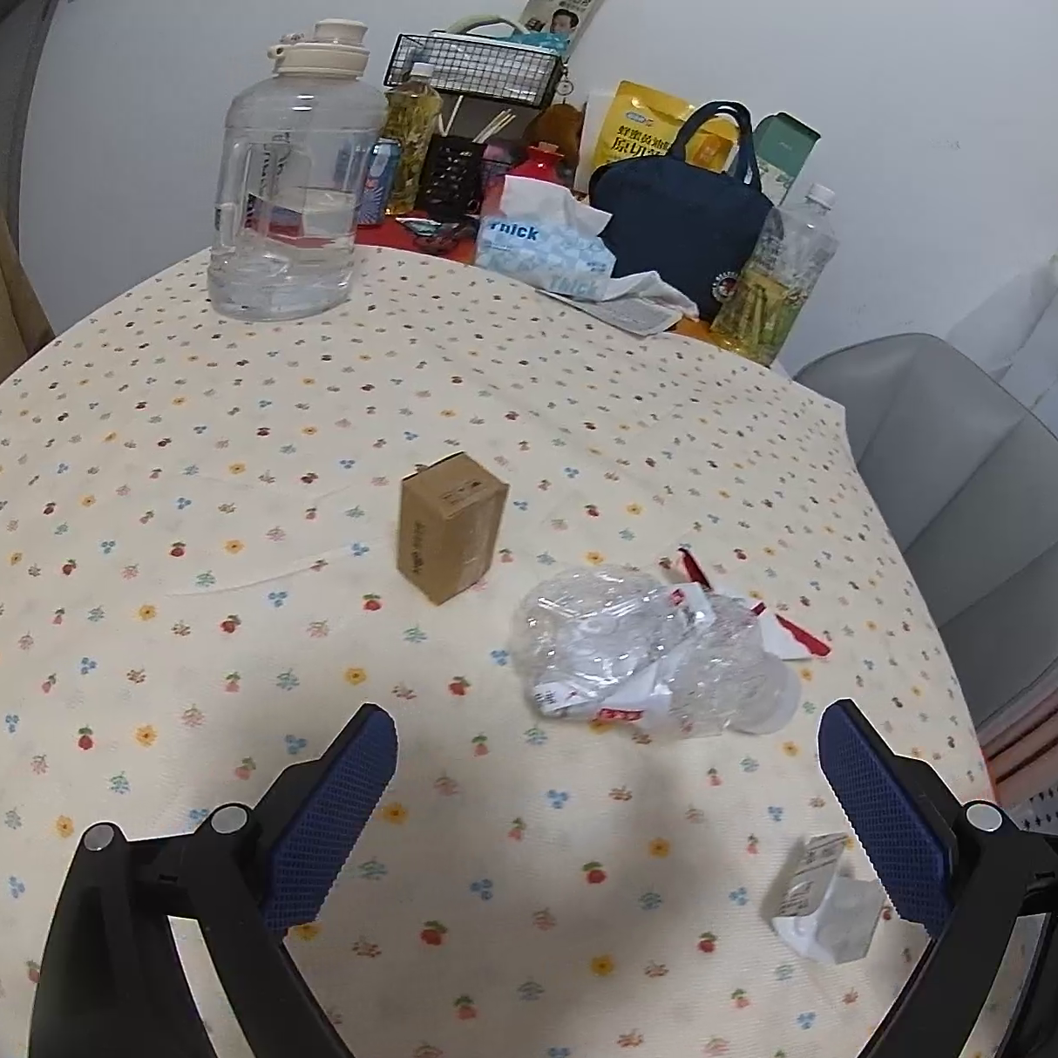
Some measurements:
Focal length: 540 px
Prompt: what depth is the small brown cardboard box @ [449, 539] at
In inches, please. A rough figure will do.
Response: 7 in

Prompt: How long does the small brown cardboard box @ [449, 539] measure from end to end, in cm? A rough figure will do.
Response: 6 cm

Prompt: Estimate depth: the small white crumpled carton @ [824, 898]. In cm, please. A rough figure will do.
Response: 16 cm

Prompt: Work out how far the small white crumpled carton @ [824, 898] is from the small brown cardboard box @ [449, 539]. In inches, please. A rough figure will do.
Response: 8 in

